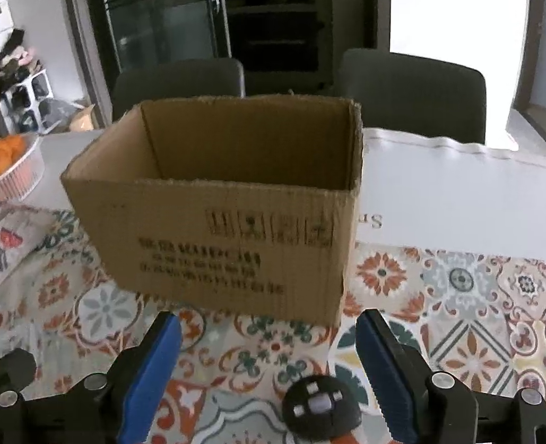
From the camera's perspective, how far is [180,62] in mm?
661

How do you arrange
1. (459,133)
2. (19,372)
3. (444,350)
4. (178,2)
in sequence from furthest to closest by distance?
(178,2) → (459,133) → (444,350) → (19,372)

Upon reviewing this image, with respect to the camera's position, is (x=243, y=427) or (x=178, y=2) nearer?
(x=243, y=427)

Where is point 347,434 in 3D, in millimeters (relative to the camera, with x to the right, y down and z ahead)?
(58, 160, 205)

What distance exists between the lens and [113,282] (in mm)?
334

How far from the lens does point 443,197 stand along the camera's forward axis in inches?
16.20

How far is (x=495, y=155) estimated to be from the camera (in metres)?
0.49

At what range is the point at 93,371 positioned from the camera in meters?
0.25

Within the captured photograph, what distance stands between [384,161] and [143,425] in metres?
0.49

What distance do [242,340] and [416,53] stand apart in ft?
4.33

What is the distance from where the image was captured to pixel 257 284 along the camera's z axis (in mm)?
255

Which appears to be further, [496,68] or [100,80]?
[100,80]

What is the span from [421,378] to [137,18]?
1.84 meters

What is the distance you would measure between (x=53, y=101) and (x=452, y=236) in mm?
1973

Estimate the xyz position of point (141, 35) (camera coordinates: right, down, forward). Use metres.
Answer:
(-0.679, -0.984, 1.415)

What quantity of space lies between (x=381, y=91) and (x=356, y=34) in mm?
854

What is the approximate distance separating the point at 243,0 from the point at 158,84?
8.126ft

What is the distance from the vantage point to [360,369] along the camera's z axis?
24.7 cm

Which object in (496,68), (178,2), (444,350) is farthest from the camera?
(178,2)

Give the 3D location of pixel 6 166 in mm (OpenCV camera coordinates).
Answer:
(-480, -105, 439)

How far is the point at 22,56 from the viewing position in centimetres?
132.9

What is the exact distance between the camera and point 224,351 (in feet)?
0.89

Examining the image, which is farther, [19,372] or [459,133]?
[459,133]
